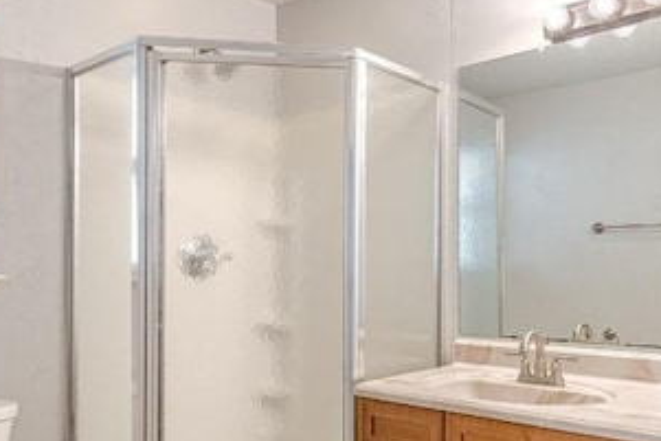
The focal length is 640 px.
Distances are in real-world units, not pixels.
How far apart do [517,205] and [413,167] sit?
0.38 m

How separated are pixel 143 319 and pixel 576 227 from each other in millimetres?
1384

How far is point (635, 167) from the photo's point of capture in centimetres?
192

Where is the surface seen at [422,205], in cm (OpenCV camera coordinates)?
(34, -5, 228)

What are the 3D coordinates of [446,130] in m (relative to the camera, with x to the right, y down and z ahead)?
(0.43, -0.32, 2.36)

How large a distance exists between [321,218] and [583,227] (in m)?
0.84

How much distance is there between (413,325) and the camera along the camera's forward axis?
2.19 meters

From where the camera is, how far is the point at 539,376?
189 cm

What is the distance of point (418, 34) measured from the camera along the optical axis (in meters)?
2.49

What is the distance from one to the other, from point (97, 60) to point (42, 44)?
0.23 metres

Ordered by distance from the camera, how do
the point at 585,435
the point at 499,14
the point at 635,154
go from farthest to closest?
the point at 499,14 > the point at 635,154 > the point at 585,435

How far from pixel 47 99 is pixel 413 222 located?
4.20 ft

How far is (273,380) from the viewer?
2049 millimetres

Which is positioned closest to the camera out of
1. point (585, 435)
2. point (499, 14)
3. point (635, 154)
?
point (585, 435)

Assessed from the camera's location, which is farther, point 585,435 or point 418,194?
point 418,194

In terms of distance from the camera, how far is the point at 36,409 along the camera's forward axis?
2.16 metres

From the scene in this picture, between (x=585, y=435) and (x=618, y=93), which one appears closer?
(x=585, y=435)

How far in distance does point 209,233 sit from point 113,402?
61 cm

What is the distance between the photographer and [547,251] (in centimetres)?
209

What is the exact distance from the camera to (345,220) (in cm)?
205

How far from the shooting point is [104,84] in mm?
2200

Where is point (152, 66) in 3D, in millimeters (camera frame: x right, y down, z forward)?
(-524, -452, 2064)

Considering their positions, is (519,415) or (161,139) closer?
(519,415)
